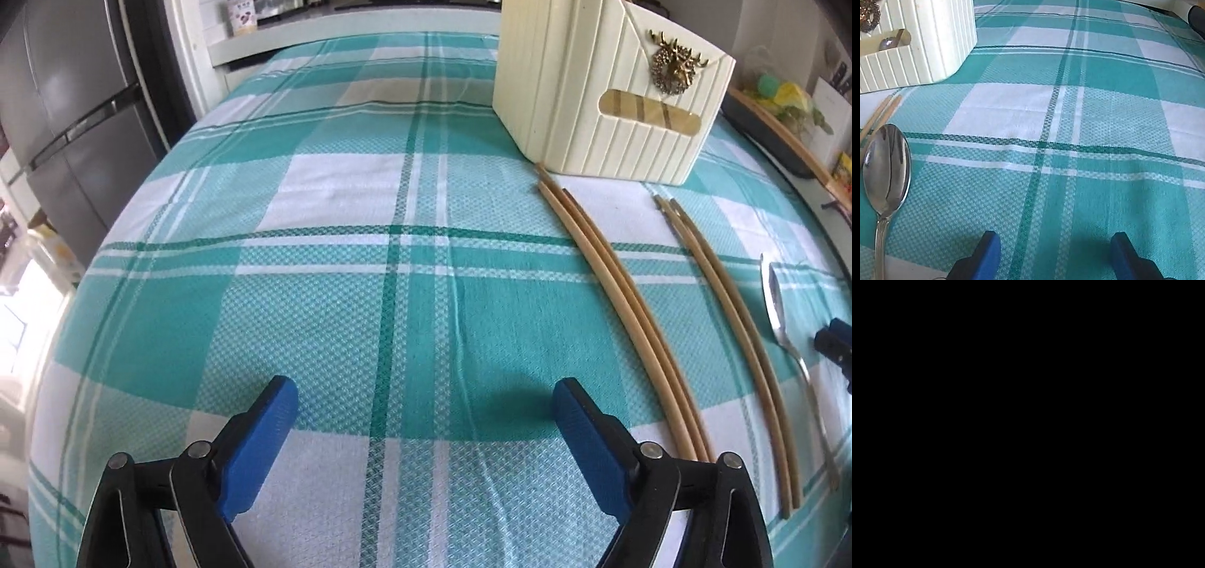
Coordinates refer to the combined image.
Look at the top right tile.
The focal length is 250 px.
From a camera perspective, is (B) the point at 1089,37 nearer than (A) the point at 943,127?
No

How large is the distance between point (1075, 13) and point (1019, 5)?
0.416ft

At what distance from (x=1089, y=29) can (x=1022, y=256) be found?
34.6cm

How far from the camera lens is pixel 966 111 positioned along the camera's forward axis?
202 millimetres

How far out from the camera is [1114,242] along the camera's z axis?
103mm

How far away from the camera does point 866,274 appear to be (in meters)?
0.10

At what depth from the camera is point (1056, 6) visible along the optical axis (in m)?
0.47

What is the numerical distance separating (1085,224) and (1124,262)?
0.131 feet

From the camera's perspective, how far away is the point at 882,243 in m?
0.12

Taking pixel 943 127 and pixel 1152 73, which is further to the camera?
pixel 1152 73

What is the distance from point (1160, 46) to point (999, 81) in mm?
250

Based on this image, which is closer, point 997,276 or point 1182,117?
point 997,276

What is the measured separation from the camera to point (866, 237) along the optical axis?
119mm

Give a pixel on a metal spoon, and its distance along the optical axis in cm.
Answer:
(886, 175), 13.7 cm

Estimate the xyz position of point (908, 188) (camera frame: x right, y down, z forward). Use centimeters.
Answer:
(-8.0, 2.9, 14.2)

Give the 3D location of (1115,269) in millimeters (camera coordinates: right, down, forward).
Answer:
(38, 59, 97)

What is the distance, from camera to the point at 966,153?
6.58 inches

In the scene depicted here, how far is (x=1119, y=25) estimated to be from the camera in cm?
37.6
